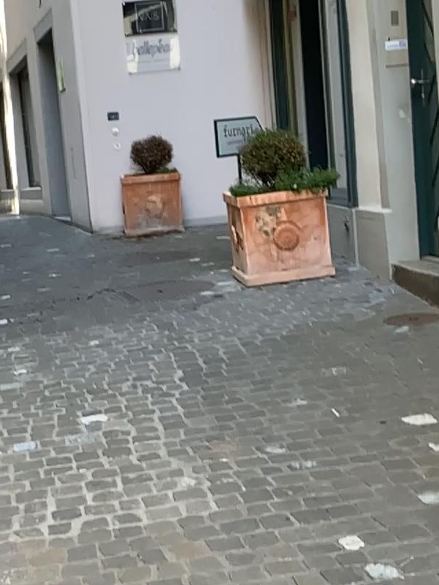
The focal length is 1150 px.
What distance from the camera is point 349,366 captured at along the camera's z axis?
505cm

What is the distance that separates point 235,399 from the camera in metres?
4.70

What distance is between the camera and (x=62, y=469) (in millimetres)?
4012

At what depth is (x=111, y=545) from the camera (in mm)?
3347

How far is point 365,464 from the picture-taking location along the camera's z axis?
12.6 ft
